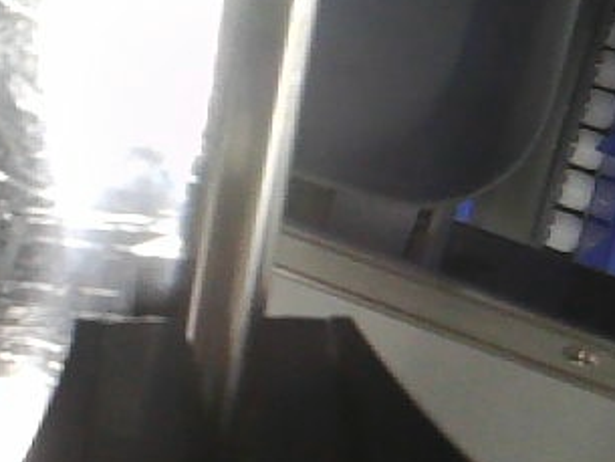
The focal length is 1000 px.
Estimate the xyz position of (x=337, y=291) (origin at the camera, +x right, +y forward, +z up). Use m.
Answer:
(0.009, 0.315, -0.018)

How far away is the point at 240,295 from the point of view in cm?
11.4

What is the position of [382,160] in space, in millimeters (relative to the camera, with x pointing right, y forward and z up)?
(21, 290, 20)

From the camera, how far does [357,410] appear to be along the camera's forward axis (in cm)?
9.1

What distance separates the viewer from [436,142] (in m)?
0.286

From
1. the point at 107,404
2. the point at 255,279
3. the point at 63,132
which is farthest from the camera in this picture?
the point at 63,132

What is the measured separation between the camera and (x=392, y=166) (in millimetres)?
290

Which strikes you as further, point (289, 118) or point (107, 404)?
point (289, 118)

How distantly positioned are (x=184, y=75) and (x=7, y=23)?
3.4 centimetres

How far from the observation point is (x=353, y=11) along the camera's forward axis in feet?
0.930

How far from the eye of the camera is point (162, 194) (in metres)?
0.149

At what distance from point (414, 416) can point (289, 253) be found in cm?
21.7

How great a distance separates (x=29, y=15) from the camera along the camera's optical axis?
0.153 m

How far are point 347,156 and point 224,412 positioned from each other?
0.656 feet

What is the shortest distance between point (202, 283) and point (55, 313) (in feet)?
0.183

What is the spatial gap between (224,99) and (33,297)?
0.053m

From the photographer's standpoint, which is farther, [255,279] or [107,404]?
[255,279]

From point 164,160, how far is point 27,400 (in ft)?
0.177

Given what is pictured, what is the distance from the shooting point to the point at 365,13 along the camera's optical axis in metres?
0.283

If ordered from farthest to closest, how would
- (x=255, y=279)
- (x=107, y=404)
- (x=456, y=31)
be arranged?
1. (x=456, y=31)
2. (x=255, y=279)
3. (x=107, y=404)

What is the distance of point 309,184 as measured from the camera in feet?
0.974

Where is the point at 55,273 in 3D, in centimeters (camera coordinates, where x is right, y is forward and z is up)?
(-4.2, 16.5, -0.7)
